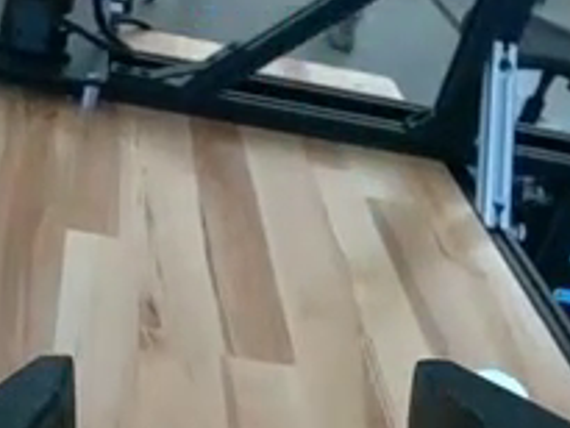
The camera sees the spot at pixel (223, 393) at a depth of 46.3 cm.
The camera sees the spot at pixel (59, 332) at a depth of 46.6 cm.
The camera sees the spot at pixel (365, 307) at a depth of 57.3 cm.
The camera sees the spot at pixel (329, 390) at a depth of 49.0 cm.
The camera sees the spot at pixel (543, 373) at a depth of 56.4 cm.
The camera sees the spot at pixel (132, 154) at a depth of 66.0 cm.
